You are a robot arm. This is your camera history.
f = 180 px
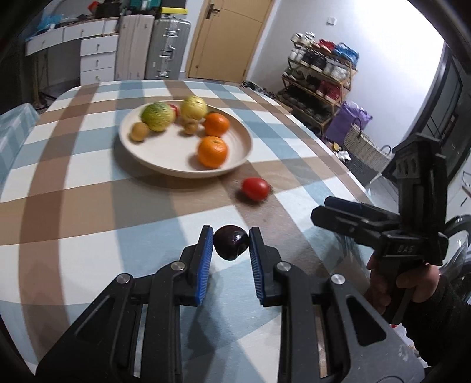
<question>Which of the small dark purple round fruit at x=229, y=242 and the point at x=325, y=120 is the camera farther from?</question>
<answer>The point at x=325, y=120 is farther.</answer>
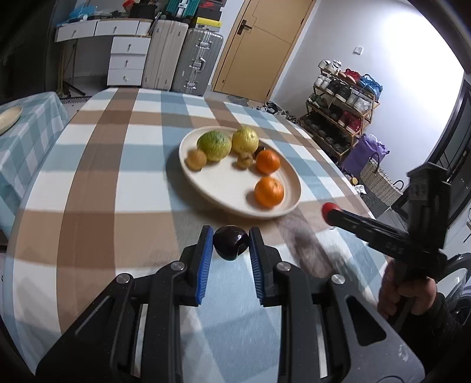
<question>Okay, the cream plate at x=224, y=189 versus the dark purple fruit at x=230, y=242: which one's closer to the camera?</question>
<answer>That would be the dark purple fruit.</answer>
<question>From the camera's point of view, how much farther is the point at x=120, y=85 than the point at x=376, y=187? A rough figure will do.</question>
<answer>About 42 centimeters further away.</answer>
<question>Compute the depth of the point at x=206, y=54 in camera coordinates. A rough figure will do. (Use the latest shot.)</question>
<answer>I'd say 135 centimeters.</answer>
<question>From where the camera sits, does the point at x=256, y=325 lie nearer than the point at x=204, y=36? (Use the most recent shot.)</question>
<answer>yes</answer>
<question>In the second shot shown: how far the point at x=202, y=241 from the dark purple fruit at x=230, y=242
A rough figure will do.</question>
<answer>My estimate is 2 centimeters.</answer>
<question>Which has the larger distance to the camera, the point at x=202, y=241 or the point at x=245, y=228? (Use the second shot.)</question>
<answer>The more distant is the point at x=245, y=228.</answer>
